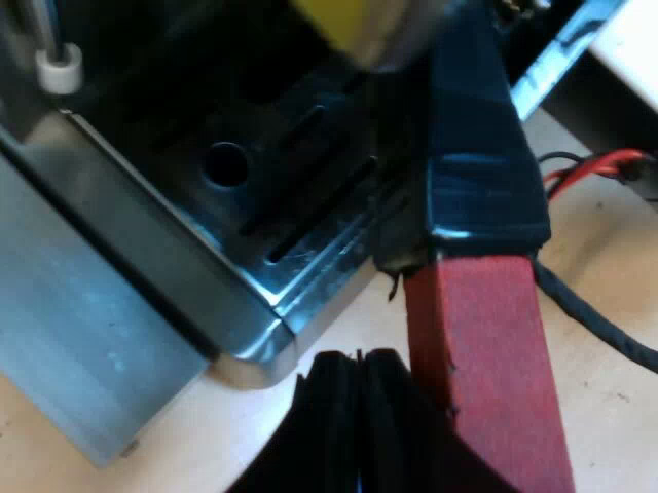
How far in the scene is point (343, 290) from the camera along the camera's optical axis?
0.263m

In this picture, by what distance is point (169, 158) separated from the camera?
0.810 ft

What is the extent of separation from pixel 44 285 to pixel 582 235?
279 mm

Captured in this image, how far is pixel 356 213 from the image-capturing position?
263 millimetres

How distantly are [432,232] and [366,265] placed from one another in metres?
0.162

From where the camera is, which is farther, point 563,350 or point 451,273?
point 563,350

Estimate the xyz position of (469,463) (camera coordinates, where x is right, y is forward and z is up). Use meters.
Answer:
(0.017, 0.079, -0.025)

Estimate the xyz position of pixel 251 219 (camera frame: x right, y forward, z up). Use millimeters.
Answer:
(-34, 249, 17)

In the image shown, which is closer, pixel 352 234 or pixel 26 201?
pixel 26 201

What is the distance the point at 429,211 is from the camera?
0.108 meters

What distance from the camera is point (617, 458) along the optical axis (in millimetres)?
323

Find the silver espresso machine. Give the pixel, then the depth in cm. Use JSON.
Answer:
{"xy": [93, 308], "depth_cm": 22.9}

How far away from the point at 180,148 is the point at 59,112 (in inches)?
1.82

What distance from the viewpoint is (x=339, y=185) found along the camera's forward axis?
10.40 inches

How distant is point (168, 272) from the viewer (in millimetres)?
238

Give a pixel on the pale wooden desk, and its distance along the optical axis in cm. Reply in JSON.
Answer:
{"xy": [607, 431], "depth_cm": 32.6}

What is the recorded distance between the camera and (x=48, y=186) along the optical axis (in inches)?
9.30

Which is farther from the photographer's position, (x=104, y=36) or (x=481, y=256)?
(x=104, y=36)

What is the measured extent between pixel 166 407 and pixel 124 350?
0.026 meters
